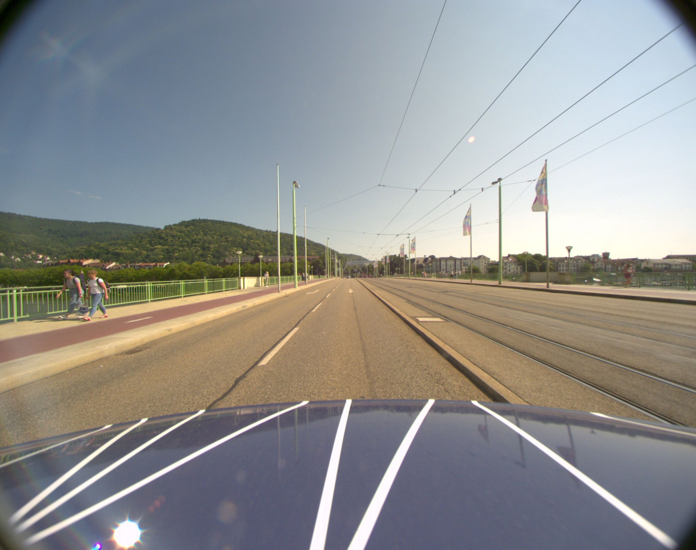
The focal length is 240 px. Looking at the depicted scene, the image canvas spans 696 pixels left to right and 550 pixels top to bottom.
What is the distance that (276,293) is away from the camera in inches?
754

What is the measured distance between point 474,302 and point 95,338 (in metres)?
13.9

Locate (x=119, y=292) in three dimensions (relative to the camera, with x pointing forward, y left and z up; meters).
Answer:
(10.75, 10.09, -0.64)

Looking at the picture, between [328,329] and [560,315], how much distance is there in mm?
7747

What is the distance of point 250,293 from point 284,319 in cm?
1157

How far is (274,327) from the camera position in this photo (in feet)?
25.7

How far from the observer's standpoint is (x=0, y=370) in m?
4.15

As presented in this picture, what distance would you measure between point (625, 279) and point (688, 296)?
5.46 m

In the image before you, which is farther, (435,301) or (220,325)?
(435,301)

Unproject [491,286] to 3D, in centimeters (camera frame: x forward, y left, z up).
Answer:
(2550, -1482, -93)

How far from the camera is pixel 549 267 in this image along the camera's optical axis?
18820 mm

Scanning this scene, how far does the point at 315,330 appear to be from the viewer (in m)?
7.25

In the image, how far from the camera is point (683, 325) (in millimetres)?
6981

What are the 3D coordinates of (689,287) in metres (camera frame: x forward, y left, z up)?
(14.42, -20.07, -0.60)

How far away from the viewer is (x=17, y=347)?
5.36 metres

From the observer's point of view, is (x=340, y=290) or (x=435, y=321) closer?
(x=435, y=321)

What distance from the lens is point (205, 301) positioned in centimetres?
1413

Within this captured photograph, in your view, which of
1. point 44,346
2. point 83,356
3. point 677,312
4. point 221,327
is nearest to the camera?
point 83,356

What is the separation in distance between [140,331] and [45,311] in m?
4.51

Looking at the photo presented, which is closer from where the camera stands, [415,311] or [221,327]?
[221,327]

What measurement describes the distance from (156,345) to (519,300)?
15918 millimetres

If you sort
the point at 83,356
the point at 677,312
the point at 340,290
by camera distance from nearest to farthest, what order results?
the point at 83,356 < the point at 677,312 < the point at 340,290

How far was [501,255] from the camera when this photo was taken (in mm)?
24742
